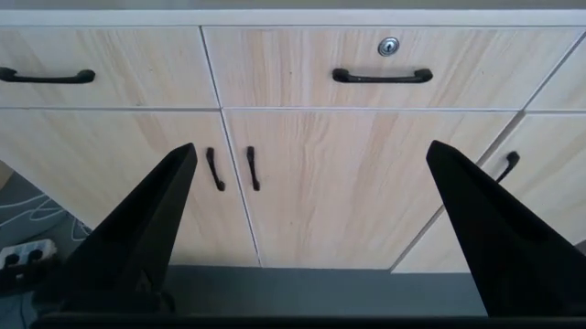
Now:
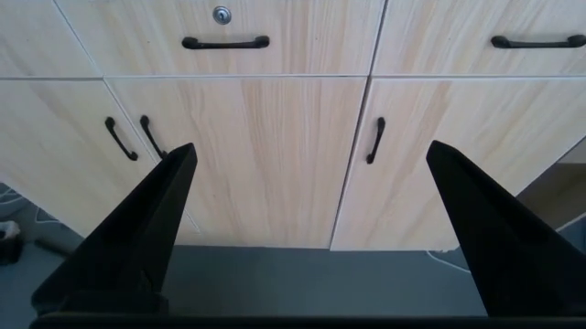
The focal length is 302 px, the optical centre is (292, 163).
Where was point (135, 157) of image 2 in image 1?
[222, 187]
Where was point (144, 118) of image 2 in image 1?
[250, 149]
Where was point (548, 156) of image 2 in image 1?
out of view
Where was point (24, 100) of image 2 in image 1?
[120, 130]
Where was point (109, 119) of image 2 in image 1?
[210, 149]
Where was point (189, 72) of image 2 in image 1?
[322, 105]
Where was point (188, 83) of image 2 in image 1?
[316, 115]
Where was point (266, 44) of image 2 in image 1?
[428, 79]
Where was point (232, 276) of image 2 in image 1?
[286, 298]
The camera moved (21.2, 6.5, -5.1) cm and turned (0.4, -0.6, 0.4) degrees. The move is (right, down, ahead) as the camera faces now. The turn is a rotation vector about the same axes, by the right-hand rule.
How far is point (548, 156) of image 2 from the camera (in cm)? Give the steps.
Same point in image 1: out of view, so can't triangulate
Depth ≈ 64.7 cm
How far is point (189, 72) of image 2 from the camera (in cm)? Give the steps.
Same point in image 1: (322, 105)
Lens distortion: small
Without the rotation = (322, 105) rotated by (-0.4, 0.6, -0.4) degrees = (325, 107)
Shift in x = 325 - 189 = 136 px
Pixels from centre = 325 - 292 = 33 px
Depth = (focal length × move right - pixels from centre × move ahead) / shift = (302 × 21.2 - 33 × (-5.1)) / 136 = (6402.4 - (-168.3)) / 136 = 6570.7 / 136 = 48.3 cm
